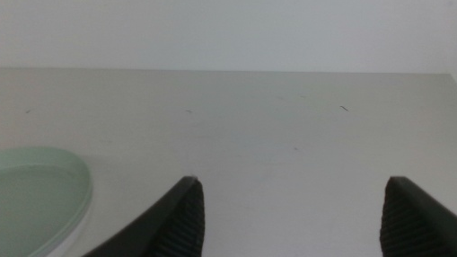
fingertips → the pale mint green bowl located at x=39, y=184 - 39.5 cm.
